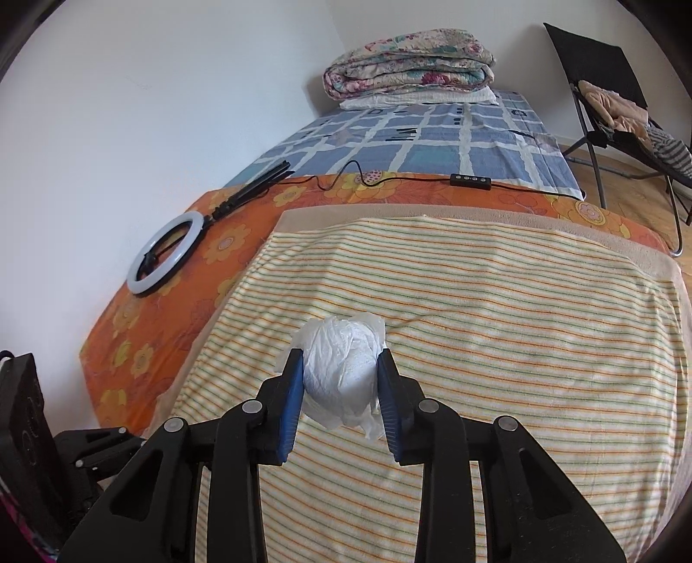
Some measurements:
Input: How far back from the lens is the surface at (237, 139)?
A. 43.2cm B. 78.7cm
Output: B.
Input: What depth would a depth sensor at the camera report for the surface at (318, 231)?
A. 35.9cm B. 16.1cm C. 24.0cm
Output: A.
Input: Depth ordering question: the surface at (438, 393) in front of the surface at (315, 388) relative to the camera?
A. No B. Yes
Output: A.
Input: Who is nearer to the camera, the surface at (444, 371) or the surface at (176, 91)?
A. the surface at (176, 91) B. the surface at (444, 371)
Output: B.
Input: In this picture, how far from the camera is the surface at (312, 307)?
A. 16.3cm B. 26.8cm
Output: B.
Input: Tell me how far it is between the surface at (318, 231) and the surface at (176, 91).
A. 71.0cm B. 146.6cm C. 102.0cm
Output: A.
